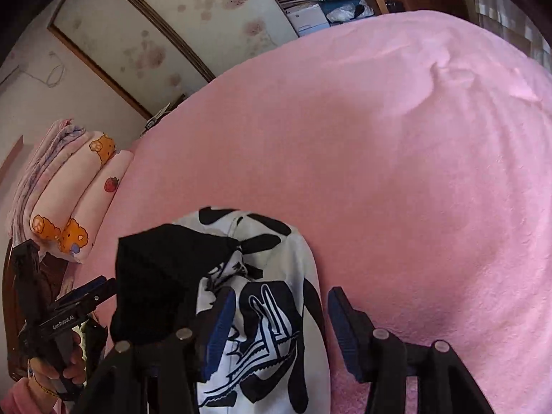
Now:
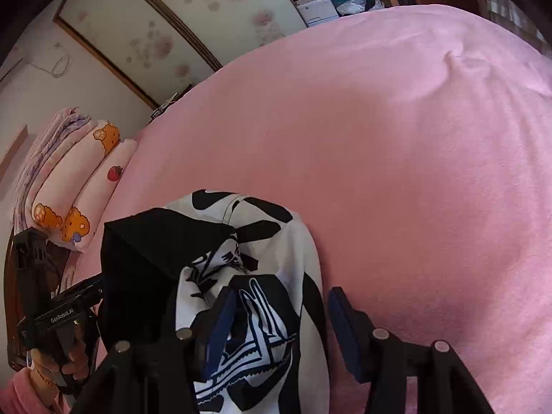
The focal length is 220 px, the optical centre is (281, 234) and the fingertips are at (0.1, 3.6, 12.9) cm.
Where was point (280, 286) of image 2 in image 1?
[287, 290]
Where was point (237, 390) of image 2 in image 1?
[249, 384]
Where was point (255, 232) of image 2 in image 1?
[258, 244]
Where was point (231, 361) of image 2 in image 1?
[244, 359]
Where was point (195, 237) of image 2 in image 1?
[204, 250]
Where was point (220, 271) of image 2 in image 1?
[230, 280]
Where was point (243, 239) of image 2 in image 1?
[248, 250]
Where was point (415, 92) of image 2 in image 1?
[402, 106]
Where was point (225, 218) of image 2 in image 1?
[230, 232]
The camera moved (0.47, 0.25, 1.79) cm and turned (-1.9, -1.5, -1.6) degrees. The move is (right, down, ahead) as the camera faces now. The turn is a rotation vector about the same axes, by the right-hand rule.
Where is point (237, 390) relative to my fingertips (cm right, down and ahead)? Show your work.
Match in image 1: (249, 384)
Lens distortion: too large to triangulate
Estimated depth ~ 11.0 cm
Right of the camera ~ -2.7 cm
Down from the camera ~ 9.8 cm
From the fingertips = (right, down, depth) - fingertips = (-2.7, 9.8, 11.0) - (0.1, 3.6, 12.9) = (-2.8, 6.2, -1.9) cm
Between the fingers? no
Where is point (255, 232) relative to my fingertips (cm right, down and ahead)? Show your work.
Match in image 1: (258, 244)
Lens distortion: small
Without the rotation = (258, 244) rotated by (1.9, 1.5, 1.6) degrees = (264, 236)
Shift in x = 264 - 255 = 9 px, too small to triangulate
Estimated depth ~ 16.2 cm
Right of the camera = (x - centre x) * depth / focal length = (255 - 281) * 16.2 / 220 = -1.9 cm
Down from the camera = (y - centre y) * depth / focal length = (232 - 234) * 16.2 / 220 = -0.1 cm
From the fingertips = (right, down, depth) - fingertips = (-1.9, -0.1, 16.2) - (0.1, 3.6, 12.9) = (-2.0, -3.7, 3.3) cm
Between the fingers? no
